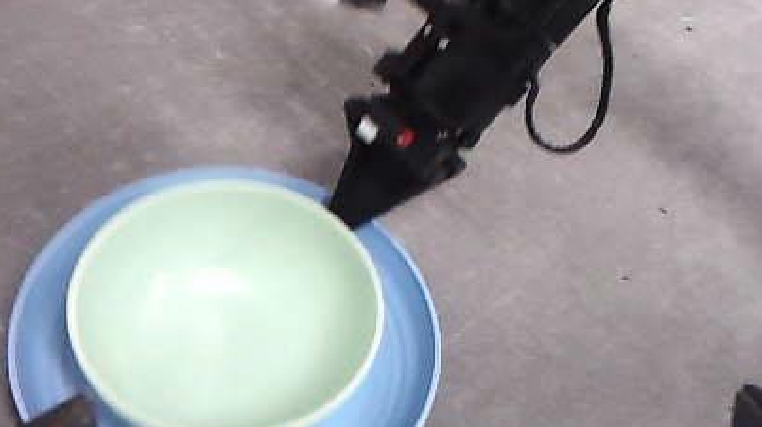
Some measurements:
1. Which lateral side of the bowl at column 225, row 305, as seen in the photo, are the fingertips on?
right
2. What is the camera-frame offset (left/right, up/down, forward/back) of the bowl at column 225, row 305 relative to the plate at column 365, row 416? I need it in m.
0.073 left / 0.053 up / 0.018 forward
